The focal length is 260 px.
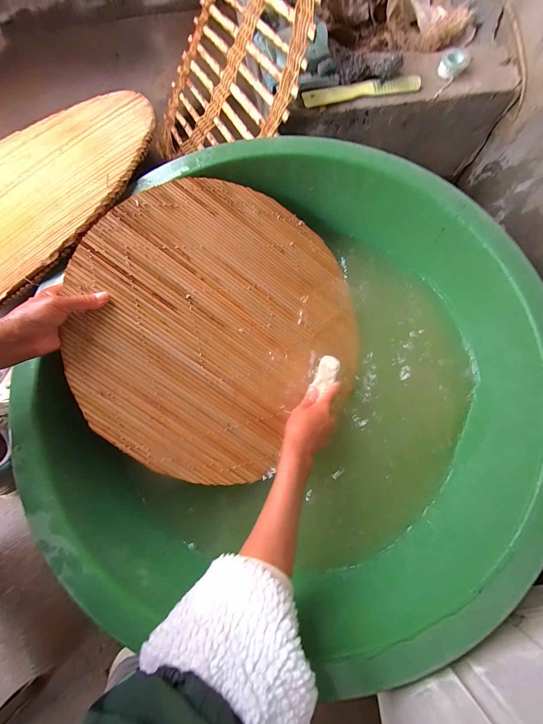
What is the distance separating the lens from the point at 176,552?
378 mm

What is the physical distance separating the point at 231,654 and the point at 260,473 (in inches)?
9.54

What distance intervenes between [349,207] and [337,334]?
25.1 cm

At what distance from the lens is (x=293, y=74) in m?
0.425

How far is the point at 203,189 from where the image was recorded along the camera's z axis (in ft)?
1.412

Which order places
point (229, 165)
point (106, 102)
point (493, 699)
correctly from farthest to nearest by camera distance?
point (106, 102), point (229, 165), point (493, 699)

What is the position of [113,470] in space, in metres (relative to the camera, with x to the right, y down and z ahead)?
(-0.256, 0.175, 0.424)

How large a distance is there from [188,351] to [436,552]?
17.67 inches

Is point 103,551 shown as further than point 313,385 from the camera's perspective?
No

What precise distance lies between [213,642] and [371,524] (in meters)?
0.295

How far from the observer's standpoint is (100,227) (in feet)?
1.223

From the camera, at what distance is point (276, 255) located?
47.8 cm

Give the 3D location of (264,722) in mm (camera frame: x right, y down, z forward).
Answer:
(-5, 239, 174)

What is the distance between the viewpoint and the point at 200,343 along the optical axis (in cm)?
41.6

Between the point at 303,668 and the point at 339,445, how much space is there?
10.93 inches

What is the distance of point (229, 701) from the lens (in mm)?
180

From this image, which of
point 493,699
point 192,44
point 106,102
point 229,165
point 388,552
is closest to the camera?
point 493,699

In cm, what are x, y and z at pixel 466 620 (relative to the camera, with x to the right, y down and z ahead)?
(21.0, 27.7, 28.1)

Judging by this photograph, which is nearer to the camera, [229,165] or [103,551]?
[103,551]

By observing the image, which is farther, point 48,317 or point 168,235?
point 168,235

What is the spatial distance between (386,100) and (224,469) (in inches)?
27.33

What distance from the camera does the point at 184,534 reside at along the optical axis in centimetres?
41.4

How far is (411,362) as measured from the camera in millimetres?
474
